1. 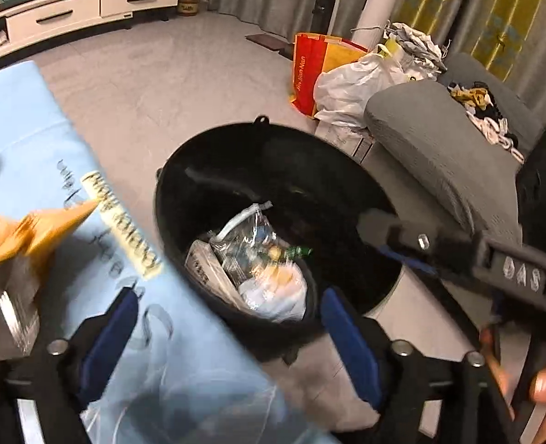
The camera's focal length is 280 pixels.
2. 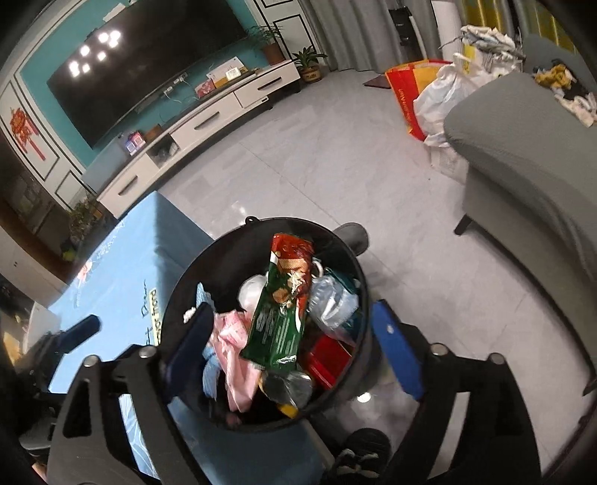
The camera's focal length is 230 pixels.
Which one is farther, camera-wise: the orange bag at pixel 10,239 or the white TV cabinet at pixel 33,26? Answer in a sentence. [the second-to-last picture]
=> As for the orange bag at pixel 10,239 and the white TV cabinet at pixel 33,26, the farther away is the white TV cabinet.
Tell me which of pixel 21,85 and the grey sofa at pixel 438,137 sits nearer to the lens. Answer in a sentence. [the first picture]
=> Of the grey sofa at pixel 438,137 and pixel 21,85, the one nearer the lens is pixel 21,85.
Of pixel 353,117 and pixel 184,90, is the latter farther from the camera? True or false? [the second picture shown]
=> True
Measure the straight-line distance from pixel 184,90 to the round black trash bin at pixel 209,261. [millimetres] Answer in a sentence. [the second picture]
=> The Euclidean distance from pixel 184,90 to the round black trash bin at pixel 209,261 measures 1987 millimetres.
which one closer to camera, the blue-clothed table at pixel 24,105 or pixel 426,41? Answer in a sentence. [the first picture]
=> When the blue-clothed table at pixel 24,105 and pixel 426,41 are compared by distance to the camera, the closer is the blue-clothed table at pixel 24,105.
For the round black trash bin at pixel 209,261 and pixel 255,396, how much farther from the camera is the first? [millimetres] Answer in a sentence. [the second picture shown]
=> The camera's distance to the round black trash bin at pixel 209,261 is greater than its distance to pixel 255,396 by 72 millimetres.
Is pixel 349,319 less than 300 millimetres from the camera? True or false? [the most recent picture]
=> True
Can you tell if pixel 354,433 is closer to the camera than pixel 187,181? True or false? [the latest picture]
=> True
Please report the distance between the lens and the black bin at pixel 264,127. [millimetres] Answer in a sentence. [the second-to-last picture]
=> The distance between the lens and the black bin at pixel 264,127 is 288 millimetres.
